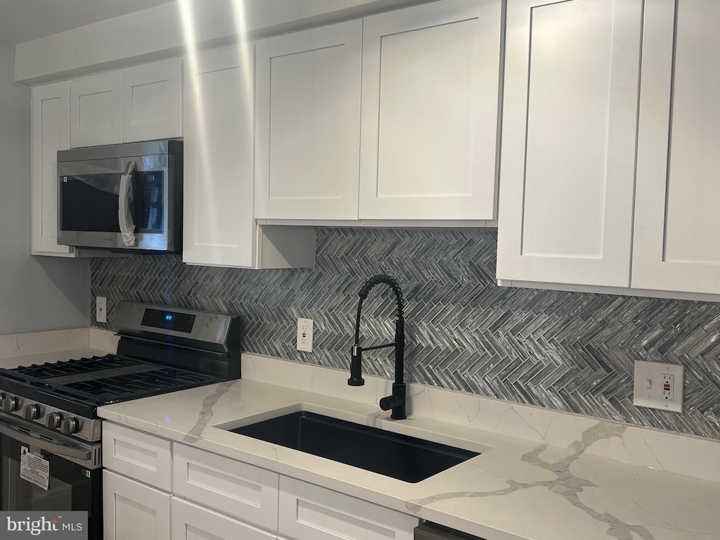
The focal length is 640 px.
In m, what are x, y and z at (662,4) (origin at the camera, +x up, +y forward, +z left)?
(0.59, 1.43, -0.68)

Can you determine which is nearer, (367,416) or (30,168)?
(367,416)

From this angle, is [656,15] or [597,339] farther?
[597,339]

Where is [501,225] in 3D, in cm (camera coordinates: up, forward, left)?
(12, 169, -38)

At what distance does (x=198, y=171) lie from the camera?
245 cm

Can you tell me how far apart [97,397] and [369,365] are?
3.27 ft

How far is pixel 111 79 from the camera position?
9.05 ft

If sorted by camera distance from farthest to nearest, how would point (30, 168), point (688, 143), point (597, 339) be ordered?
point (30, 168), point (597, 339), point (688, 143)

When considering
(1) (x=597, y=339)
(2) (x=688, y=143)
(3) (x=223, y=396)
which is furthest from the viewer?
(3) (x=223, y=396)

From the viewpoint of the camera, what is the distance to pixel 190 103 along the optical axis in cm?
246

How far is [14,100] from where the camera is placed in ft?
10.1

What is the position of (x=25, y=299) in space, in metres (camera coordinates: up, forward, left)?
(-0.14, 3.16, 1.66)

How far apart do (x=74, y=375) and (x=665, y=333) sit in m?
2.26

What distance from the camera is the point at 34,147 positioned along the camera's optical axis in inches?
123

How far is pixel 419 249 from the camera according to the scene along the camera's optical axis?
2.22 metres

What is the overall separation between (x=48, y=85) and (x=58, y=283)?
992 mm

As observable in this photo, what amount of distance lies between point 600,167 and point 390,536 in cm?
102

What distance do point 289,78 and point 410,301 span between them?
0.87 m

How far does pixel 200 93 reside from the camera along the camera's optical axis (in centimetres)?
243

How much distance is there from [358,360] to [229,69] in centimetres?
116

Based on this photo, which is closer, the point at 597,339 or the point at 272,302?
the point at 597,339

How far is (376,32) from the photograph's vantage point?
1.93 m

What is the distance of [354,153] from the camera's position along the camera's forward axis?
1991 mm
